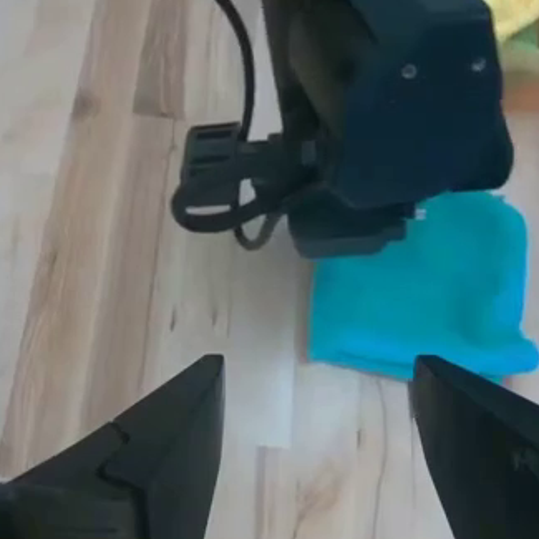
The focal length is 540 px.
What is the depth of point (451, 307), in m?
0.371
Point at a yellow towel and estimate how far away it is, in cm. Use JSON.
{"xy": [511, 15], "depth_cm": 39.7}
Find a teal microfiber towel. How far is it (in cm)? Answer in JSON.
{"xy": [423, 297], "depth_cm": 37.2}
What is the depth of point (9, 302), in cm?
34.7
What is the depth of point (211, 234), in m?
0.379
